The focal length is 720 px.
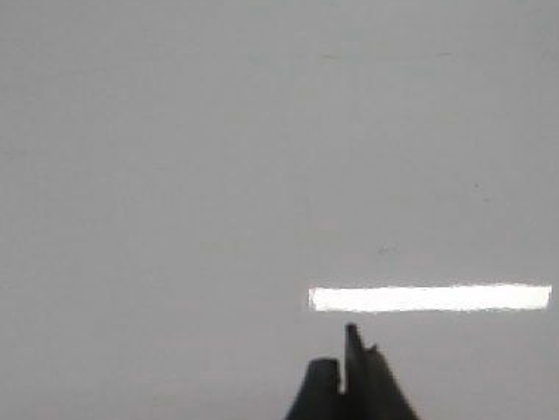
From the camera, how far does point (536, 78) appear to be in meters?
0.34

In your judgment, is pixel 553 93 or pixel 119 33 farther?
pixel 119 33

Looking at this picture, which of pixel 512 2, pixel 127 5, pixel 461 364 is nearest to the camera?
pixel 461 364

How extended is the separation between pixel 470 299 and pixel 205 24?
18.6 centimetres

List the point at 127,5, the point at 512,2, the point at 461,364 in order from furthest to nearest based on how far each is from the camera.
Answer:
the point at 127,5
the point at 512,2
the point at 461,364

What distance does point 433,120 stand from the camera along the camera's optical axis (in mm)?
343

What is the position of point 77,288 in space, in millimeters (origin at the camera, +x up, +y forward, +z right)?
(-37, 352, -95)

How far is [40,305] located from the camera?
0.35 m

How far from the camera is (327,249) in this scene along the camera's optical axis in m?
0.34

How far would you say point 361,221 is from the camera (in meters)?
0.34

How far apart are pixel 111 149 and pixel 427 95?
15.6 cm

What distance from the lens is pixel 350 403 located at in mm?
96

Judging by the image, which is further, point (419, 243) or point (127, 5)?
point (127, 5)

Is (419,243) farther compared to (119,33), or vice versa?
(119,33)

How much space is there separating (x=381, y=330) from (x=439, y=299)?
3.0cm

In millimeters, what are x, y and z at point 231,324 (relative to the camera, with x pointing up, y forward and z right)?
(-53, 338, -22)

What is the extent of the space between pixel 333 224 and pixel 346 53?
8.5 cm

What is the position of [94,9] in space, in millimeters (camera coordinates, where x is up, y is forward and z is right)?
(100, 375, -92)

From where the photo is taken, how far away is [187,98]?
1.183 ft

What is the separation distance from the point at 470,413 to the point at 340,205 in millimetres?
111

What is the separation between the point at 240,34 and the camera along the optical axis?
362 millimetres

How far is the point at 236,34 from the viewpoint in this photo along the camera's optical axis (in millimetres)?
363

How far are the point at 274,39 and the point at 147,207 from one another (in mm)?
103
